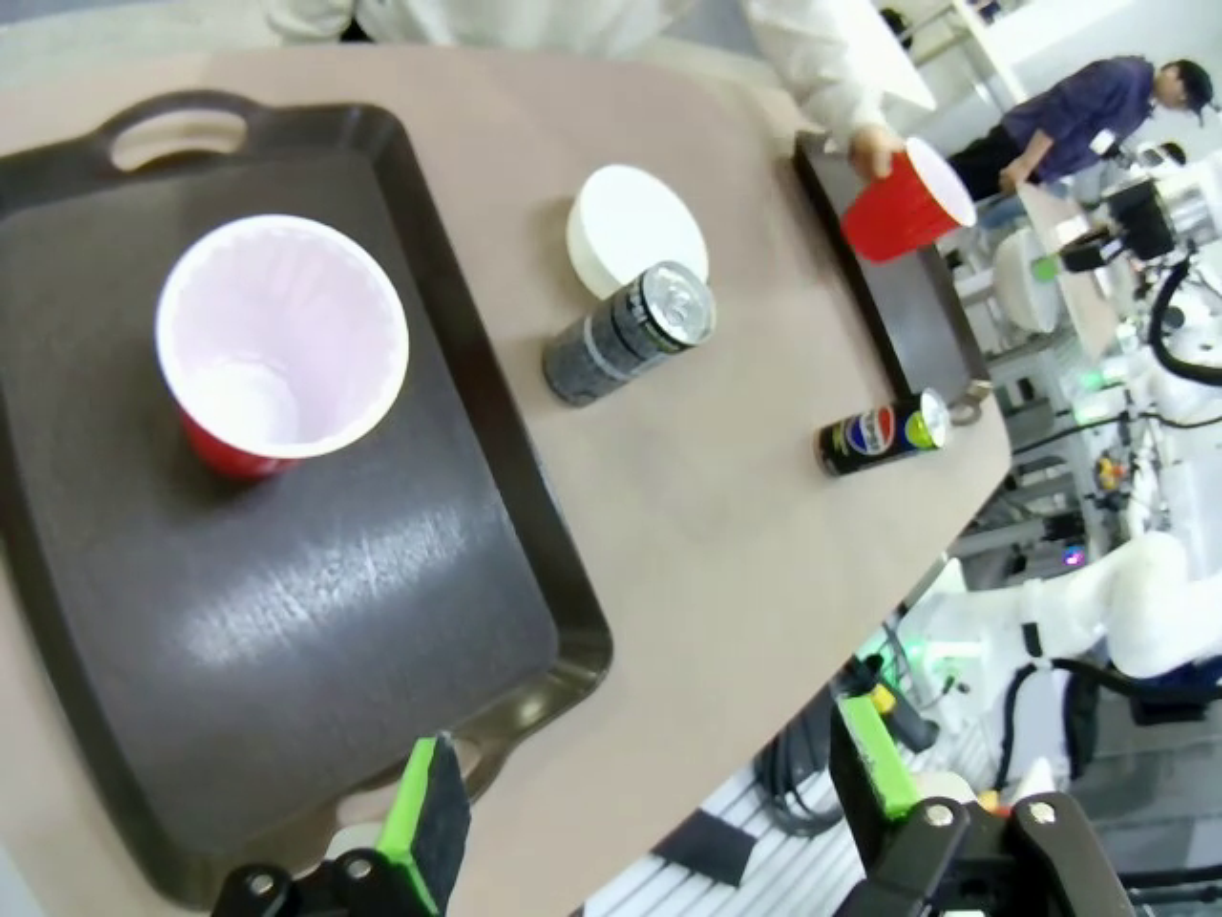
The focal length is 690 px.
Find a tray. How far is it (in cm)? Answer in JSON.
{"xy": [252, 648], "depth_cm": 29.4}
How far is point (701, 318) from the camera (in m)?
0.38
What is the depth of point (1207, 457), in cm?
193.4
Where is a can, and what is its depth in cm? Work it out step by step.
Position in the image: (663, 314)
Edge pixels: (607, 298), (647, 370)
Size in pixels = sqrt((647 - 607)^2 + (370 - 298)^2) = 82 px
True size: about 4.7 cm
Depth = focal length * true size / size in pixels = 690 * 4.7 / 82 = 39.5 cm
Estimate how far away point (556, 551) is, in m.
0.40
